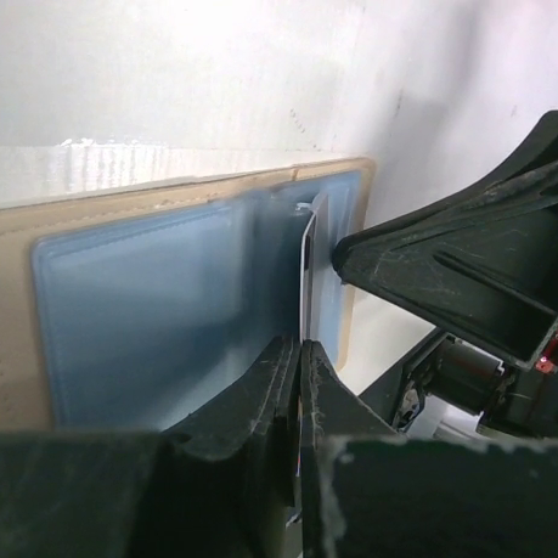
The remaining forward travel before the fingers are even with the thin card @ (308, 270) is 3 centimetres.
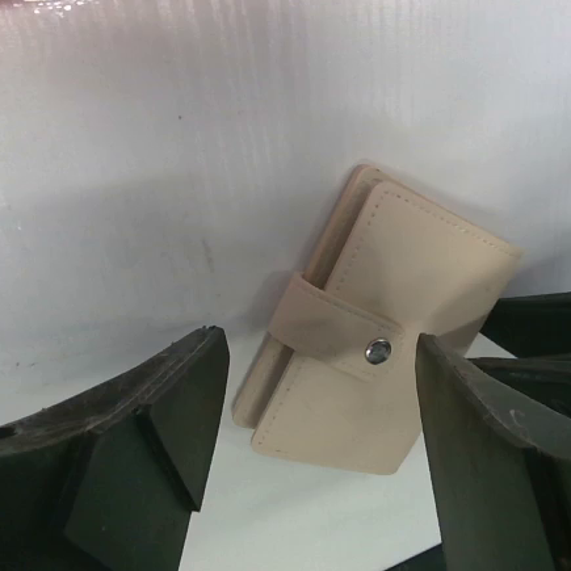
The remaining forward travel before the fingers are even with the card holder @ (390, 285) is 3 centimetres.
